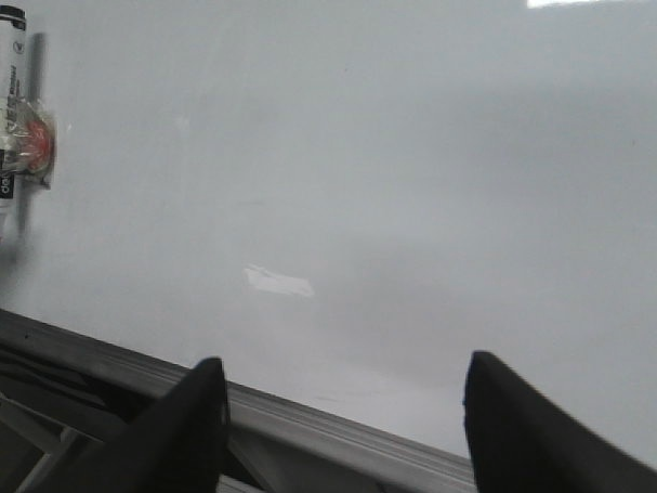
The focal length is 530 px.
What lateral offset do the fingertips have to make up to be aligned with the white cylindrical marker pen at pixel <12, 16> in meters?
Left 0.197 m

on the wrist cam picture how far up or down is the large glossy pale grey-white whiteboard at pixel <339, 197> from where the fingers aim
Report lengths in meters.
Up 0.008 m

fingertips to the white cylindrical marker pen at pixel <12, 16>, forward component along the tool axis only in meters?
About 0.249 m

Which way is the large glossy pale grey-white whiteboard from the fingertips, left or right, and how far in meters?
Left 0.003 m

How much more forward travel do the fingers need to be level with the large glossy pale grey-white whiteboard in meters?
About 0.137 m

